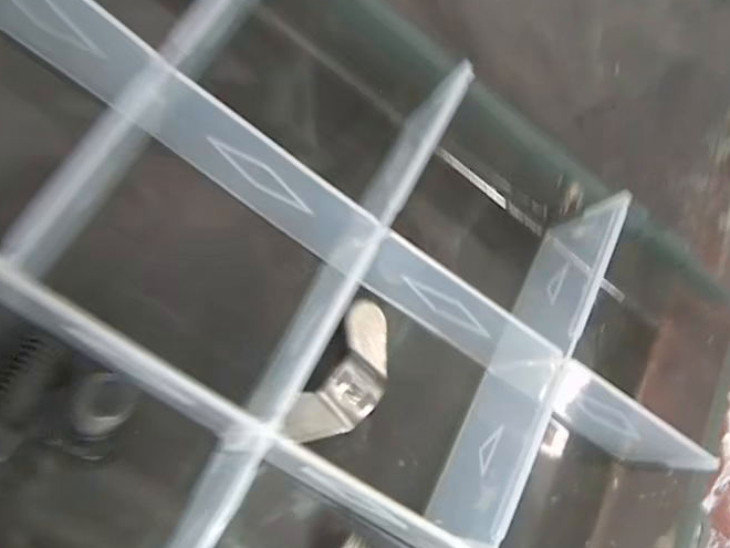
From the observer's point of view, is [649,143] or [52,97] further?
[649,143]

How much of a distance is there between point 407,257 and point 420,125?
0.052m

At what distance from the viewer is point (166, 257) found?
0.258m

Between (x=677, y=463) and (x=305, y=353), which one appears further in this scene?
(x=677, y=463)

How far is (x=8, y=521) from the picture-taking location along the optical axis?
233mm

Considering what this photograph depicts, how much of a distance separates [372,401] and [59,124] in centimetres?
13.0

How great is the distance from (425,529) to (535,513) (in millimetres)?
93

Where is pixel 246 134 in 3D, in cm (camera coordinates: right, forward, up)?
(-3.2, 21.7, 3.7)

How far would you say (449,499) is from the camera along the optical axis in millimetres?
259

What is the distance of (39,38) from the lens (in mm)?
244

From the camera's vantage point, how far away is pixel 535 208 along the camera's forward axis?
29.9cm

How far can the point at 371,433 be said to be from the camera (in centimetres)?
27.1

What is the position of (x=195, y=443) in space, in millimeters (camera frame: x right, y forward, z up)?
(-50, 252, -49)

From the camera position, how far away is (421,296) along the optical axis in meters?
0.257

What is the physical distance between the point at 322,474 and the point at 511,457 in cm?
6.2

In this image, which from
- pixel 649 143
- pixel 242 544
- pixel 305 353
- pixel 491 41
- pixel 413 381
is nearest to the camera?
pixel 305 353

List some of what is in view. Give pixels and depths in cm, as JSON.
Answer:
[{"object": "wing nut", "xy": [348, 386], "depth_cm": 25.3}]

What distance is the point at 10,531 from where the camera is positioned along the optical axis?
0.233 metres
